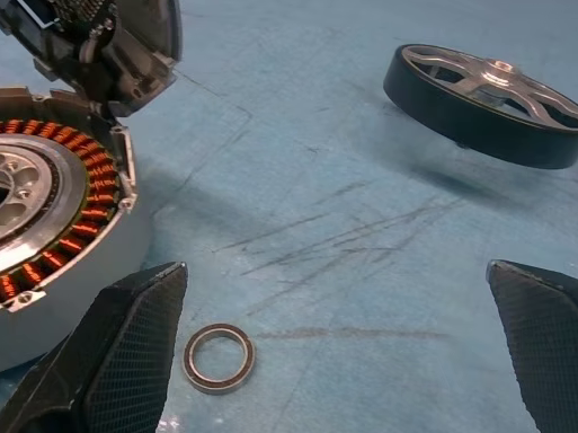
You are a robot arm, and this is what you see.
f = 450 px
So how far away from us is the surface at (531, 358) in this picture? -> 3.3 inches
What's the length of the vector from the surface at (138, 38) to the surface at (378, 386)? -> 4.6 inches
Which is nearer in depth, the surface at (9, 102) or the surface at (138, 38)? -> The surface at (138, 38)
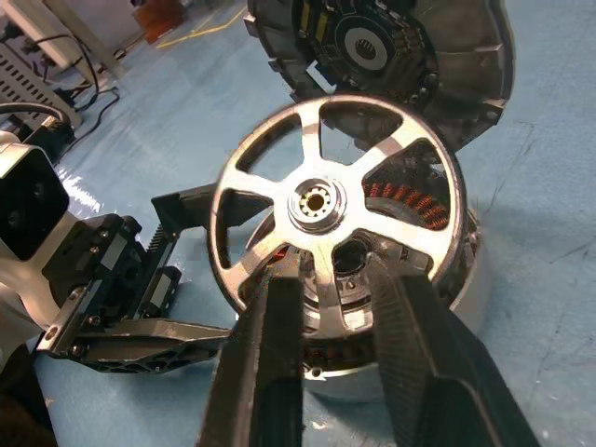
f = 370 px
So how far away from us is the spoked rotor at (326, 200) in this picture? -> 4.0 inches
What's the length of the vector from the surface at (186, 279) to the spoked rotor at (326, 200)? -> 5.9 inches
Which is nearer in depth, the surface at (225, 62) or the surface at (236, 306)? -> The surface at (236, 306)
